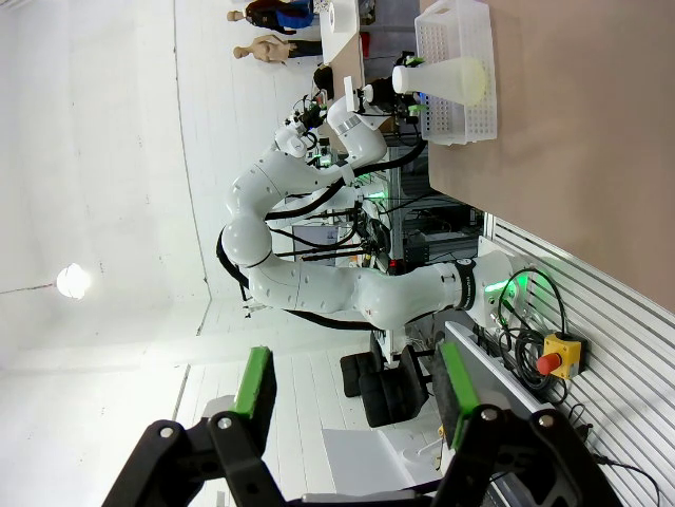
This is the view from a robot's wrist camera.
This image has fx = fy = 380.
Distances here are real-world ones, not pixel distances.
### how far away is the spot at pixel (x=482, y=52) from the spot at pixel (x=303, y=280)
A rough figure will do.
around 2 ft

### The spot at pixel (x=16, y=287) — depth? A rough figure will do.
around 13 ft

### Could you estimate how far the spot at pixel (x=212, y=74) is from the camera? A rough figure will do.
around 14 ft

